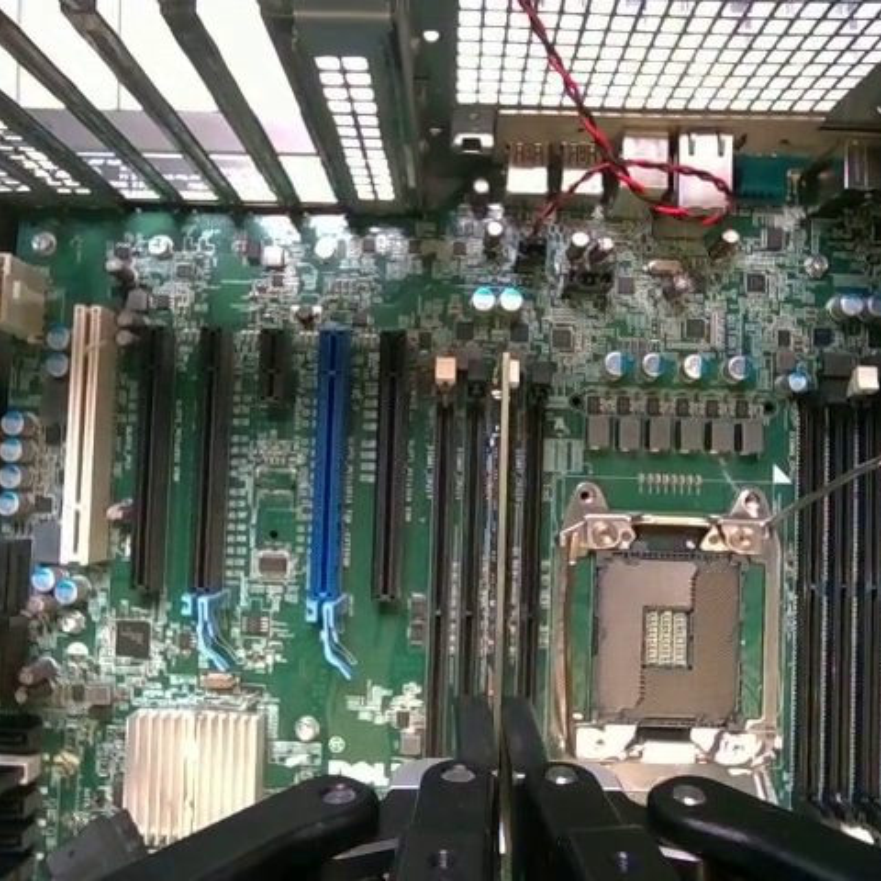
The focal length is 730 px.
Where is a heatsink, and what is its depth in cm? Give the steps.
Pixel: (191, 760)
Edges: (125, 778), (261, 778)
Apparent size = 261 - 125 = 136 px
True size ≈ 4.5 cm
Depth = focal length * true size / apparent size = 730 * 4.5 / 136 = 24.2 cm
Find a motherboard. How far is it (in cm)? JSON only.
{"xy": [342, 476], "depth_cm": 24.8}
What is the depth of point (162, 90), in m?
0.178
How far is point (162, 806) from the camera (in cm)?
23.9
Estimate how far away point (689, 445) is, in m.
0.242
